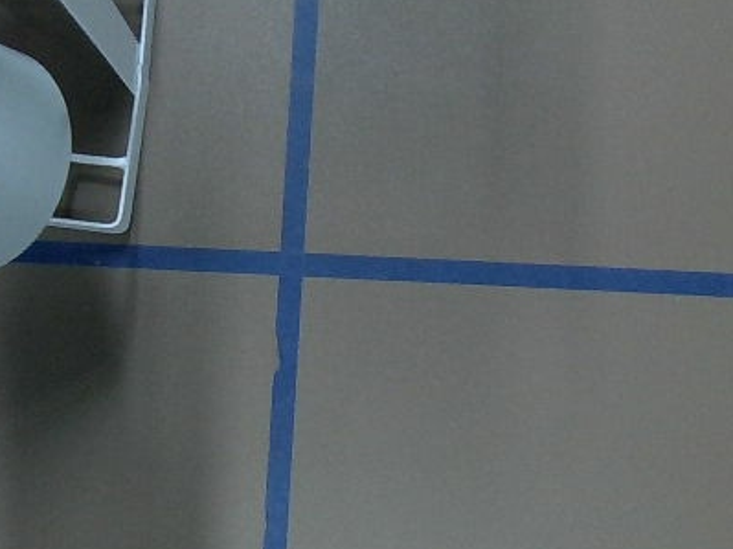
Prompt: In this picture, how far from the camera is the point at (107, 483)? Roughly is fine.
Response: around 0.34 m

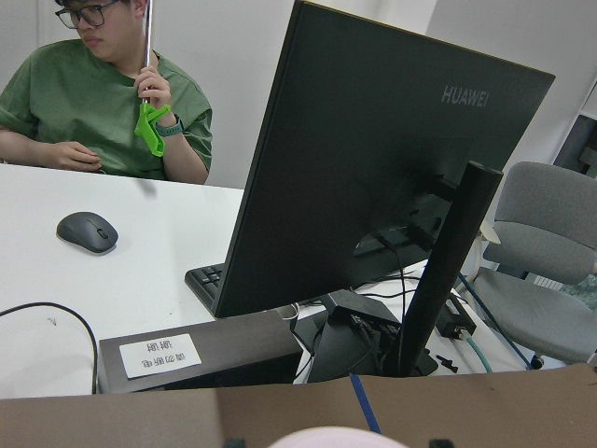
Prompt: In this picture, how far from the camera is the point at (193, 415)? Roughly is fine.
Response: around 0.39 m

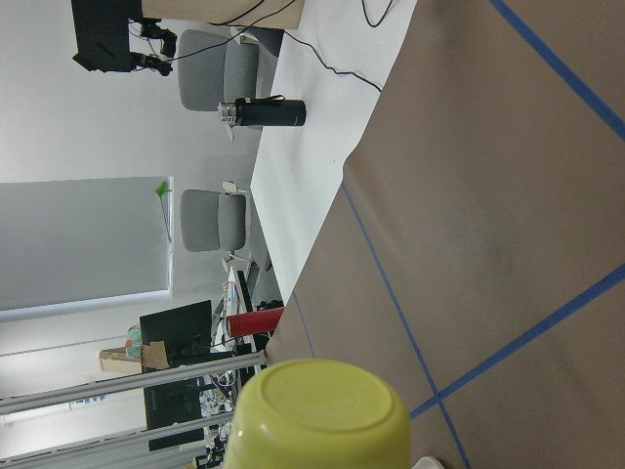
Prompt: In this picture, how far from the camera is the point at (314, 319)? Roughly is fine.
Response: around 1.01 m

